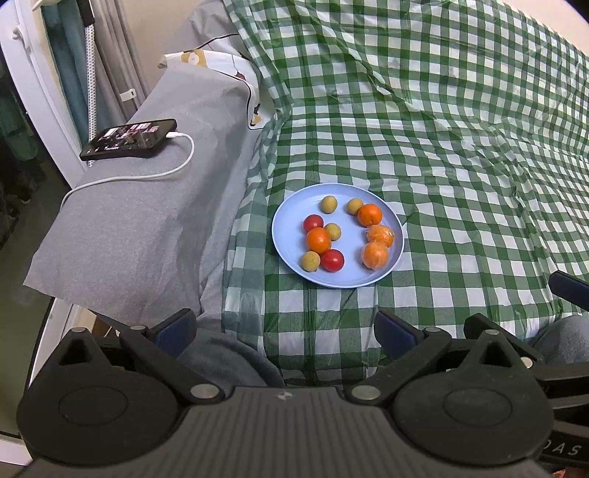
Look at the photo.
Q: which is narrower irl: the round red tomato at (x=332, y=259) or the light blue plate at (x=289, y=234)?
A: round red tomato
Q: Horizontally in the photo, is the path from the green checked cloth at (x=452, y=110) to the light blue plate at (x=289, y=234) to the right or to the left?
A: left
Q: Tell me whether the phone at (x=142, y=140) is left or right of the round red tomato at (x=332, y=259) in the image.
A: left
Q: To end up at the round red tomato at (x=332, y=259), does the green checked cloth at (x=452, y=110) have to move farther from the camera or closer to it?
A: closer
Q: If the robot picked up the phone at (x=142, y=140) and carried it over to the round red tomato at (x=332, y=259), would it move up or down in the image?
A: down
